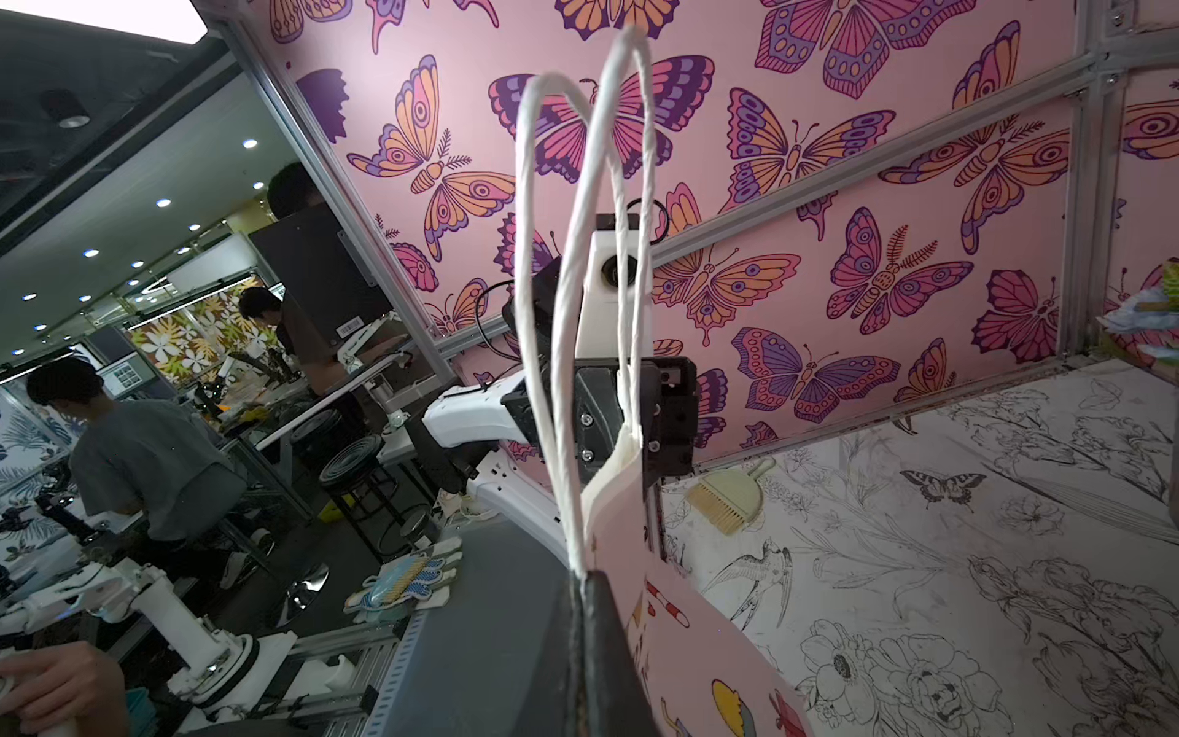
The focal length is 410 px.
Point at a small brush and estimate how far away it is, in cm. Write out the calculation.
Pixel: (725, 497)
Edges: (706, 518), (769, 457)
Size in the image = √((769 - 706)² + (518 - 457)²) = 88 px
Physical size ≈ 15.4 cm
Distance = focal length × physical size / size in the image = 410 × 15.4 / 88 = 71.8 cm
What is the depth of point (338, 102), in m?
0.631
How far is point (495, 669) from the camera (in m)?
0.641
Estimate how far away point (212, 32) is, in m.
0.523
